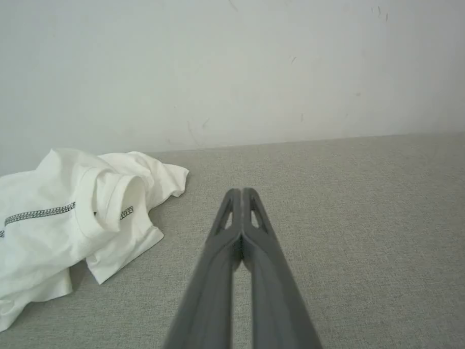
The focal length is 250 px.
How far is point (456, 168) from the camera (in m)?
0.36
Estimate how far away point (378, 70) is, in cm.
52.6
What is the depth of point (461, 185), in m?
0.33
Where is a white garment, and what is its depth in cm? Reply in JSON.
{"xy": [58, 214], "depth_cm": 23.6}
